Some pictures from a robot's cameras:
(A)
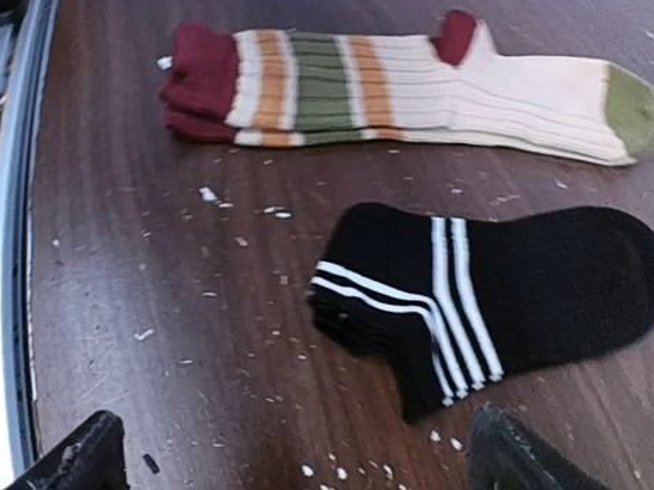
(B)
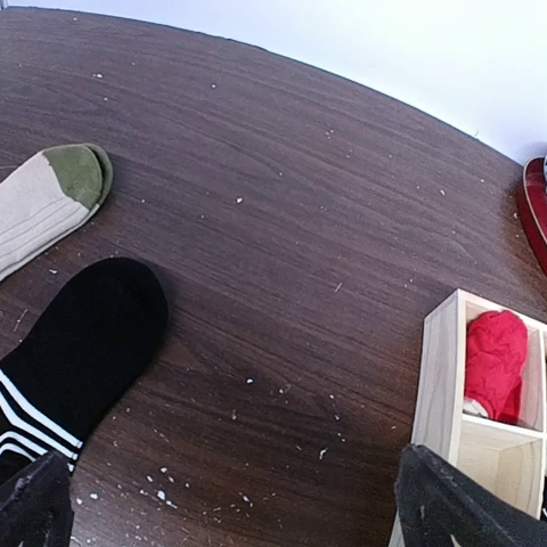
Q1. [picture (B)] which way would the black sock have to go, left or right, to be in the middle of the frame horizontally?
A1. right

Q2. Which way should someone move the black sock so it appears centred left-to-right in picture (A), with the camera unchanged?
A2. left

